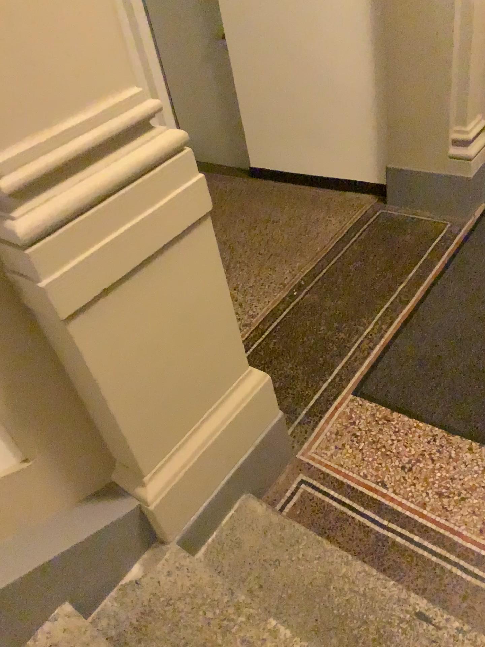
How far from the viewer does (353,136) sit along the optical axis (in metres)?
3.52

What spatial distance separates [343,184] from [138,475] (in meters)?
2.84

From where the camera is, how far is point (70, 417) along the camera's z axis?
1.50 m

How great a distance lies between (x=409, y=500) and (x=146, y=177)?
4.82ft

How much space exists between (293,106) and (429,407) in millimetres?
2354

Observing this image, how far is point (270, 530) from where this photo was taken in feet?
6.03

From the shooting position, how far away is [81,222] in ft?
3.86

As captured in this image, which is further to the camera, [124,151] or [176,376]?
[176,376]

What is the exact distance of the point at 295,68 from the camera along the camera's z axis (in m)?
3.49

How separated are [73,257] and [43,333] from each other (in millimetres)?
263

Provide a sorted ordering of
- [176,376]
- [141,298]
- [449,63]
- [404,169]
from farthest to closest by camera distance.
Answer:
[404,169]
[449,63]
[176,376]
[141,298]

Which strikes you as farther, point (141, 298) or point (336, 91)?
point (336, 91)

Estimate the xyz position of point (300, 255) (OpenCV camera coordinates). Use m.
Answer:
(0.37, -0.38, 3.31)

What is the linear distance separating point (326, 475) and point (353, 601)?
0.55 meters

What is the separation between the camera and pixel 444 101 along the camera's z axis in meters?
2.95

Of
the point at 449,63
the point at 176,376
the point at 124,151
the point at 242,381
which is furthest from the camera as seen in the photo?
the point at 449,63

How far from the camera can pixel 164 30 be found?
13.5 ft

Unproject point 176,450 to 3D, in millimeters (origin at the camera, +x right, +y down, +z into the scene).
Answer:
(-201, 416, 1676)

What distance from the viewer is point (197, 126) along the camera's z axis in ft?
14.8

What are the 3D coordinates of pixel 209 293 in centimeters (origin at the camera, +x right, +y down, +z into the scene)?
(-9, -7, 160)

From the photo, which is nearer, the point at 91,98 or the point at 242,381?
the point at 91,98

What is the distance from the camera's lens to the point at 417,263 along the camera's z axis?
9.91ft

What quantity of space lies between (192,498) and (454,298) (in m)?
1.69
